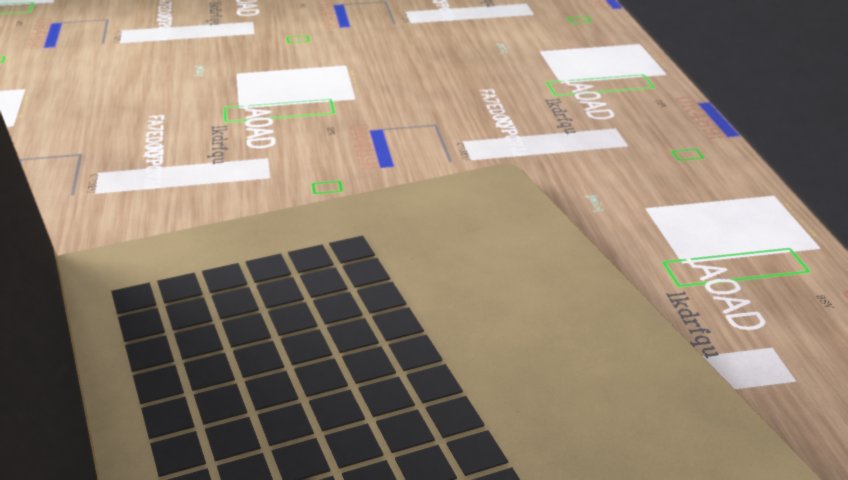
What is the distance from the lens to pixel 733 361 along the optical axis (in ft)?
1.349

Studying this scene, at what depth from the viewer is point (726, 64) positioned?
2.300m

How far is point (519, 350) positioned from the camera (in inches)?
15.68

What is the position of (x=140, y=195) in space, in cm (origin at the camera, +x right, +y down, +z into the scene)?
(-14.2, -2.2, 51.7)

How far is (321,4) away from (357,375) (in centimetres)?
41.4

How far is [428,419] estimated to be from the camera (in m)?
0.367

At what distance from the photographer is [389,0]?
0.740 meters

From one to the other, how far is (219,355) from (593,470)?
14.7 cm

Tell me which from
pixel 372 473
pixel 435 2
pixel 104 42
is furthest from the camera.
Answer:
pixel 435 2

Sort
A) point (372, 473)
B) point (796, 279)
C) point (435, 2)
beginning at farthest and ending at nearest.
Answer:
point (435, 2) > point (796, 279) > point (372, 473)

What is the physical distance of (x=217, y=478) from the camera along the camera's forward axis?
0.343m

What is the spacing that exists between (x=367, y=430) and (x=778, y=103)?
77.29 inches

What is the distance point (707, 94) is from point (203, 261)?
1887 millimetres

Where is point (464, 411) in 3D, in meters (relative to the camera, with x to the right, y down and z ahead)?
(0.014, 0.061, 0.369)

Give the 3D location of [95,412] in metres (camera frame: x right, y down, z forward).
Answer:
(-0.118, 0.062, 0.370)

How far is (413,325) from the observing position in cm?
40.9

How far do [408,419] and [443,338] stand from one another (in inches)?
1.90

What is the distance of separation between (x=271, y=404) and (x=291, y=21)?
39.7cm

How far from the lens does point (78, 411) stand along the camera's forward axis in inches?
13.37

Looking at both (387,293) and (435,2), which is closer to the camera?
(387,293)

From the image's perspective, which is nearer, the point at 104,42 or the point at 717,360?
the point at 717,360

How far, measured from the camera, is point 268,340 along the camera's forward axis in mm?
403

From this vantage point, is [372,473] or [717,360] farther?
[717,360]
